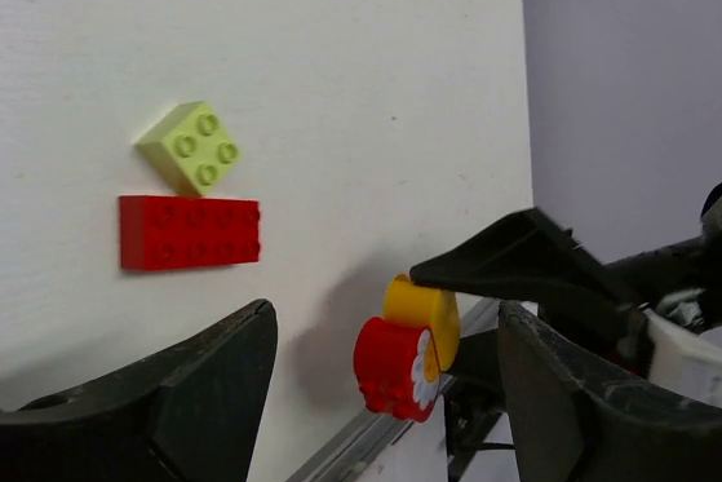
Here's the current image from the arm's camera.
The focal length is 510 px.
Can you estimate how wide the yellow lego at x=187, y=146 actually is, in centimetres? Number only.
3.5
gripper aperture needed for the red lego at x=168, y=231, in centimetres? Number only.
3.1
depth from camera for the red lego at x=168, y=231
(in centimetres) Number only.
21.6
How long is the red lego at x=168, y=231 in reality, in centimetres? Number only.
6.3
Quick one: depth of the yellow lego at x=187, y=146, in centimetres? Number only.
22.3
